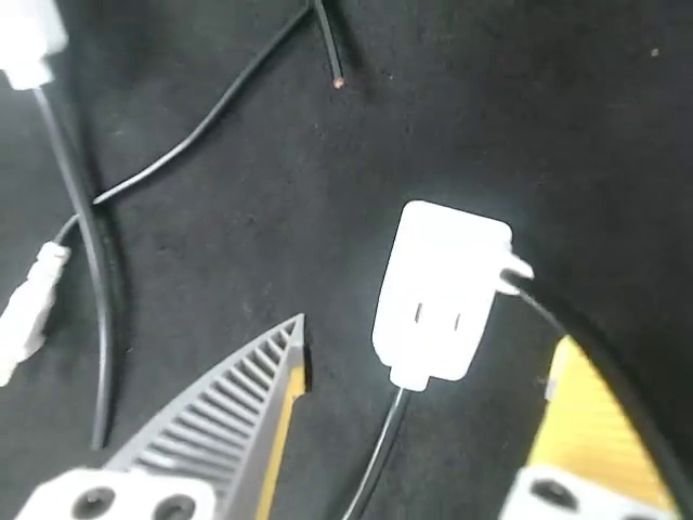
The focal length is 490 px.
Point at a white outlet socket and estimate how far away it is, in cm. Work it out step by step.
Location: (439, 294)
Edges: (430, 377), (474, 215)
Size in pixels = √((474 − 430)² + (377 − 215)²) = 168 px
True size ≈ 4.9 cm
Depth = focal length × true size ÷ size in pixels = 490 × 4.9 ÷ 168 = 14.3 cm
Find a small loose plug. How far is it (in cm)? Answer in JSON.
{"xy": [24, 314], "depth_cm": 16.4}
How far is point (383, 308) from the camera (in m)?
0.145
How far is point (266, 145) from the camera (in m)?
0.165
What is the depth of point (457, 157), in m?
0.159
